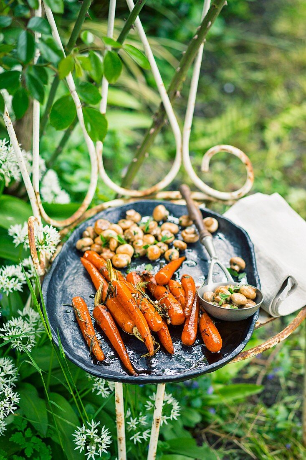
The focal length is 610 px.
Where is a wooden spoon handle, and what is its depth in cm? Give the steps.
Pixel: (194, 211)
Opposite edges: (182, 184), (205, 236)
Apparent size = √((205 − 182)² + (236 − 184)²) = 57 px
Physical size ≈ 10.5 cm
Depth = focal length × physical size / apparent size = 610 × 10.5 / 57 = 112.4 cm
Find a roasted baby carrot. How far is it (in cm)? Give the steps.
Pixel: (110, 300)
Opposite edges: (82, 257), (131, 333)
Apparent size = √((131 − 82)² + (333 − 257)²) = 90 px
Physical size ≈ 13.9 cm
Depth = focal length × physical size / apparent size = 610 × 13.9 / 90 = 94.2 cm
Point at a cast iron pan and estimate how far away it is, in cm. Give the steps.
Pixel: (160, 364)
Opposite edges: (48, 316), (259, 286)
Apparent size = √((259 − 48)² + (316 − 286)²) = 213 px
Physical size ≈ 33.0 cm
Depth = focal length × physical size / apparent size = 610 × 33.0 / 213 = 94.5 cm
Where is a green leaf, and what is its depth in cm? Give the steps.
Pixel: (33, 407)
Opposite edges: (22, 383), (45, 435)
Apparent size = √((45 − 22)² + (435 − 383)²) = 57 px
Physical size ≈ 9.3 cm
Depth = focal length × physical size / apparent size = 610 × 9.3 / 57 = 99.5 cm
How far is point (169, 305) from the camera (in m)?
0.94
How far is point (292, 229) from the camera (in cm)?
111.0
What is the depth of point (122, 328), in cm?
92.5
